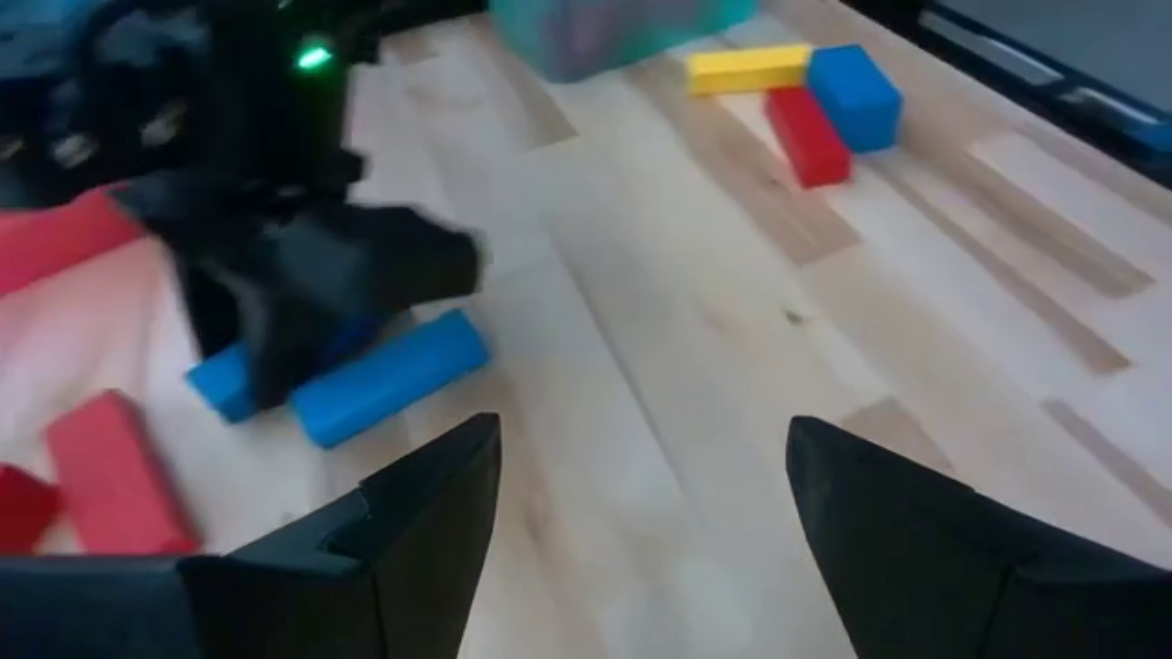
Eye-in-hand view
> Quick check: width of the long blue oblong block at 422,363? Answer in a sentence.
The real-world width of the long blue oblong block at 422,363 is close to 27 millimetres.
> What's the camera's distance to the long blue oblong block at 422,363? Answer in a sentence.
The distance from the camera to the long blue oblong block at 422,363 is 241 millimetres.
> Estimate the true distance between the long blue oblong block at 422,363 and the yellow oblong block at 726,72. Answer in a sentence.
The vector from the long blue oblong block at 422,363 to the yellow oblong block at 726,72 has a length of 256 millimetres.
